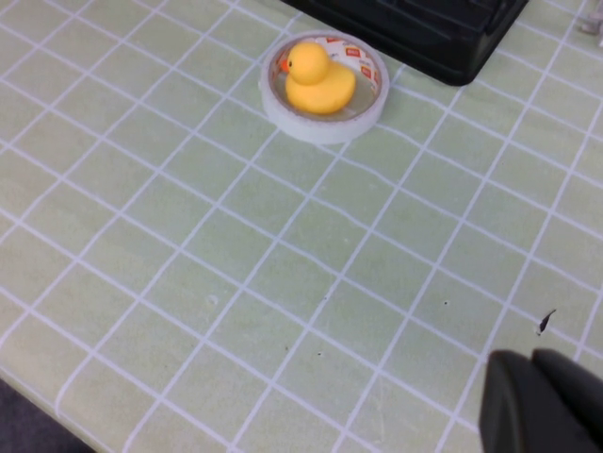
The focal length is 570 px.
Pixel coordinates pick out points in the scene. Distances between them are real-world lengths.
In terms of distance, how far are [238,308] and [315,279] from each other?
50 mm

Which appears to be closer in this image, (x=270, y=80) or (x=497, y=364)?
(x=497, y=364)

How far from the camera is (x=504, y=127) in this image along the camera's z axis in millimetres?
416

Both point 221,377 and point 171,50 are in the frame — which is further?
point 171,50

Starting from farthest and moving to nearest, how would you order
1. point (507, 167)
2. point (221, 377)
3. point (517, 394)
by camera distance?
point (507, 167) → point (221, 377) → point (517, 394)

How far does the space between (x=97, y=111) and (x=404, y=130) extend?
21.6cm

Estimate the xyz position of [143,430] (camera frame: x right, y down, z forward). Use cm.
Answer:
(-8.3, 10.2, 30.5)

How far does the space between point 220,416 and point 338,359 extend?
73 millimetres

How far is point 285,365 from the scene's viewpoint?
0.326 meters

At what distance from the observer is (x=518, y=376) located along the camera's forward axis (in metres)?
0.103

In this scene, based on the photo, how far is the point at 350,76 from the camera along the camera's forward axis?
1.330ft

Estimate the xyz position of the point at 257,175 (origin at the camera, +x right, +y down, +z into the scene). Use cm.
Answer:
(-2.8, -4.3, 38.4)

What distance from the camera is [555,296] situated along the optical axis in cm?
35.6

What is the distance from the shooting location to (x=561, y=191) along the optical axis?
39.3cm

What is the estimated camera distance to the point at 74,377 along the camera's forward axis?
316 mm

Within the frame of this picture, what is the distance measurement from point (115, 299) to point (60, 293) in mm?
32

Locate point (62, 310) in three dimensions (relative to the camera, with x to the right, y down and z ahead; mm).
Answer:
(-137, 42, 333)

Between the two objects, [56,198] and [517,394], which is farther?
[56,198]

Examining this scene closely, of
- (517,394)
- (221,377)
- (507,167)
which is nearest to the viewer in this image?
(517,394)

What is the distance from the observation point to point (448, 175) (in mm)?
393

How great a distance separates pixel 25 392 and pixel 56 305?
5.0cm

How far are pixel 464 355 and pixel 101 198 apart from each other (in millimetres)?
245

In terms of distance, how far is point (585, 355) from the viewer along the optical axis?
340 millimetres
